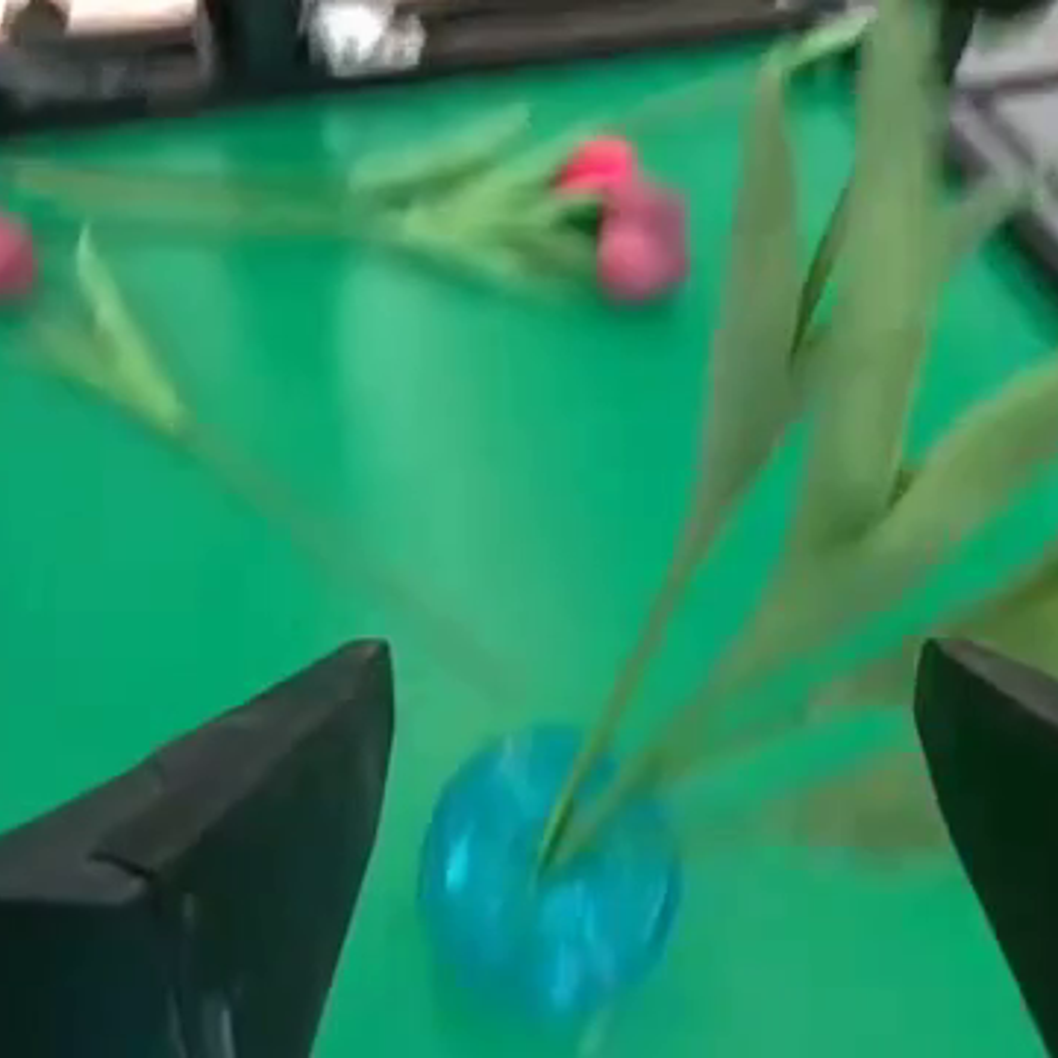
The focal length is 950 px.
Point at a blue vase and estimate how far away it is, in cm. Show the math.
Location: (551, 938)
Edge pixels: (446, 786), (641, 973)
Apparent size = √((641 - 446)² + (973 - 786)²) = 270 px
Real size ≈ 7.1 cm
Depth = focal length · real size / apparent size = 950 · 7.1 / 270 = 25.0 cm
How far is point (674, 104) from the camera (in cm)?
57.2
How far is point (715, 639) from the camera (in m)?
0.388
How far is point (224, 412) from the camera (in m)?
0.423
